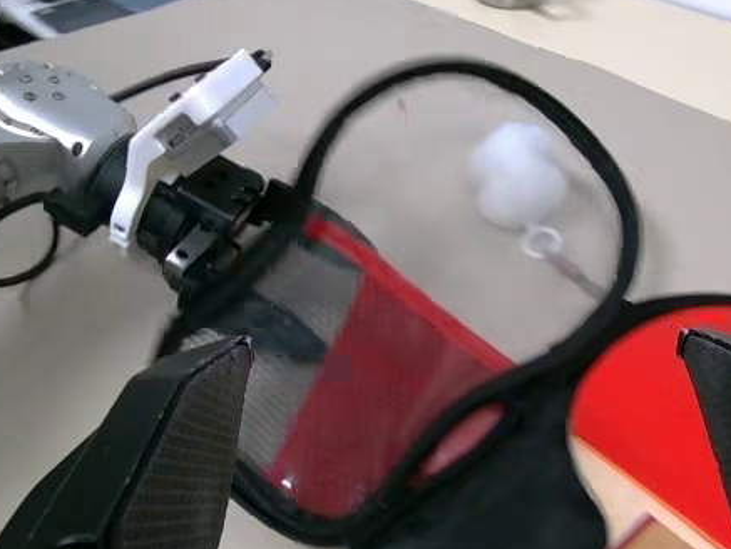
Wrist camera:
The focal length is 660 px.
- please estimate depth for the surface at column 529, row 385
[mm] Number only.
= 297
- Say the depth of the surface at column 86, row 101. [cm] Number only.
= 33.3
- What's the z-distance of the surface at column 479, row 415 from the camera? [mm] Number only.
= 287
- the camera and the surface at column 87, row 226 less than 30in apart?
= Yes
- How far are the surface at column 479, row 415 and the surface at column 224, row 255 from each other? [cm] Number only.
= 14.1
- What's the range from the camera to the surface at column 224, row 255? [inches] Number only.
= 12.6
